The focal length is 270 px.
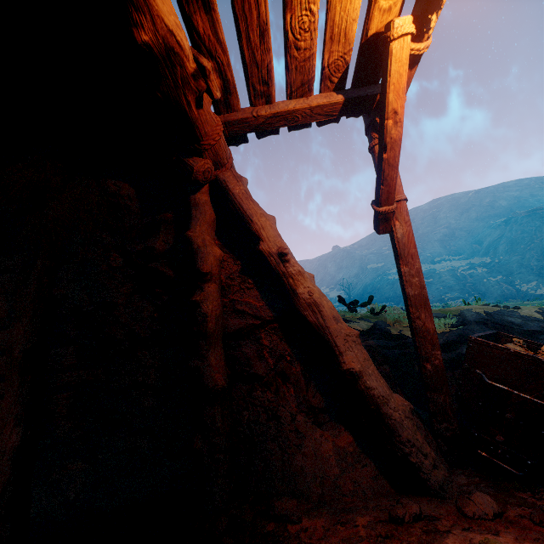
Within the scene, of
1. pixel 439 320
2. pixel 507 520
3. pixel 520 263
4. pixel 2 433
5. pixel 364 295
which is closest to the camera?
pixel 507 520

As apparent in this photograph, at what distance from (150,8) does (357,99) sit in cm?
241

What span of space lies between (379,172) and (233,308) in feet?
8.04

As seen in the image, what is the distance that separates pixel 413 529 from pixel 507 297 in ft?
153

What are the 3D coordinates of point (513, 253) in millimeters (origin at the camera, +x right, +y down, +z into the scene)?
(40619, -3070, 45688)

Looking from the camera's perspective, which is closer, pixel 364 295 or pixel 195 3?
pixel 195 3

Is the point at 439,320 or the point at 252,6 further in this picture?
the point at 439,320

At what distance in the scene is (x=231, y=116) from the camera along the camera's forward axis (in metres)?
3.43

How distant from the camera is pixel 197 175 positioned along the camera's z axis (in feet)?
10.8

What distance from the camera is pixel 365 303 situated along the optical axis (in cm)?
668

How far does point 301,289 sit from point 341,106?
93.2 inches

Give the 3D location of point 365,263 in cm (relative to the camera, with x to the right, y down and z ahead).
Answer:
(2517, -218, 7356)

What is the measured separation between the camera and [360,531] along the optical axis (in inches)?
82.4

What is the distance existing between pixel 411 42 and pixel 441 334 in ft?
15.5

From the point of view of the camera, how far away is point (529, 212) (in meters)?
51.8

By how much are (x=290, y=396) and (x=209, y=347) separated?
3.54 ft

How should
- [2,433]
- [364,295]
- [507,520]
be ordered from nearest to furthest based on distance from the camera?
[507,520] → [2,433] → [364,295]

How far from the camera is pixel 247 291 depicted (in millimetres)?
3477

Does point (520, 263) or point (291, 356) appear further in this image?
point (520, 263)

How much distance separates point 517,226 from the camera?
51094mm

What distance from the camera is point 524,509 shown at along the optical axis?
2260 millimetres

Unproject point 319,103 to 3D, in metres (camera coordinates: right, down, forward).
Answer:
(0.58, -2.08, 3.36)

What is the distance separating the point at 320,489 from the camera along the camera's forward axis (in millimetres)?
2607
